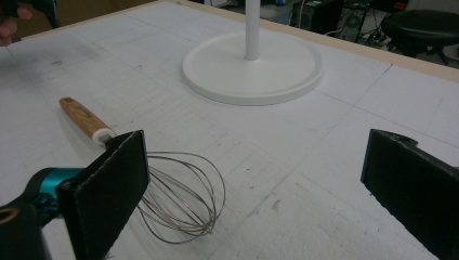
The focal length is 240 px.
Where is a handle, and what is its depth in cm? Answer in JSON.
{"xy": [93, 127], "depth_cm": 23.0}
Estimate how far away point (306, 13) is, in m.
1.527
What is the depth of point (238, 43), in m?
0.388
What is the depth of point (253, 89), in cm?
28.6
